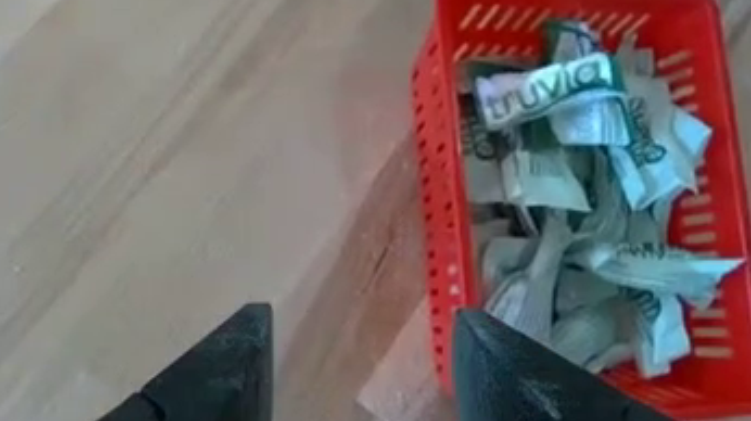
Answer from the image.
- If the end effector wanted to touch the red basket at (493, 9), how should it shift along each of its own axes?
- 2.2 in to the right / 1.7 in up / 6.5 in forward
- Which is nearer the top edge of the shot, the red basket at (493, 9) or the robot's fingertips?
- the red basket at (493, 9)
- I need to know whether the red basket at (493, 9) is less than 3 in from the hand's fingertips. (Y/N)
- N
